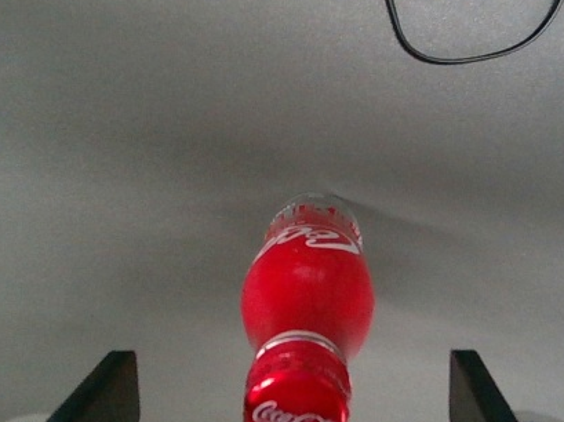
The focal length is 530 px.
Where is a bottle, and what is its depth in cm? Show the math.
Pixel: (306, 295)
Edges: (246, 328), (368, 328)
Span in pixels = 368 - 246 = 122 px
Actual span ≈ 4.3 cm
Depth = focal length × actual span / span in pixels = 530 × 4.3 / 122 = 18.7 cm
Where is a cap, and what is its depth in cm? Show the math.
Pixel: (297, 397)
Edges: (245, 394), (348, 406)
Span in pixels = √((348 - 245)² + (406 - 394)²) = 104 px
Actual span ≈ 2.6 cm
Depth = focal length × actual span / span in pixels = 530 × 2.6 / 104 = 13.2 cm
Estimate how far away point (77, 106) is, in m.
0.302
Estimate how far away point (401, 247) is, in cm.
31.2
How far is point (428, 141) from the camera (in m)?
0.305
